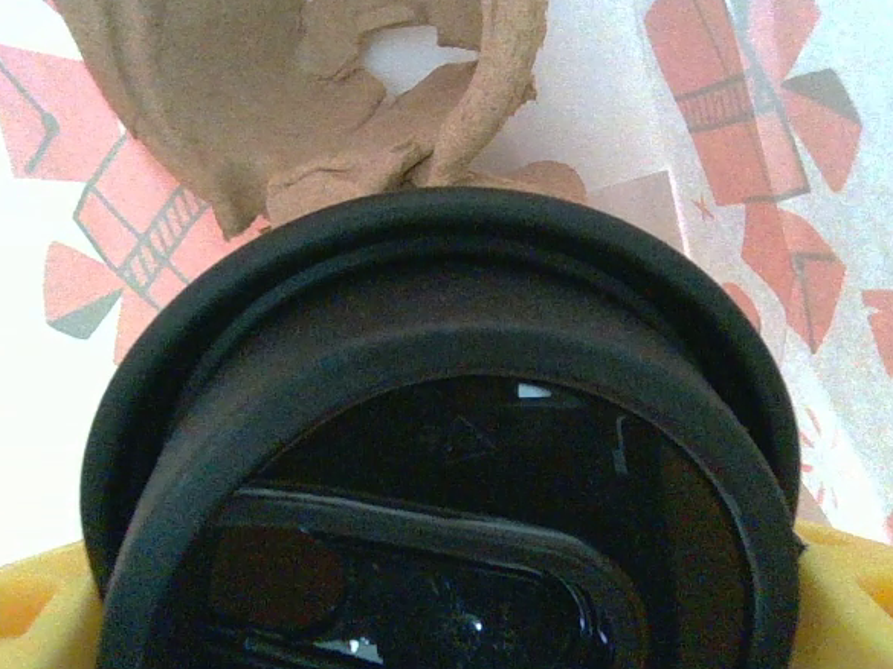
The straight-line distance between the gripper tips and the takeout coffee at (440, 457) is 33 millimetres.
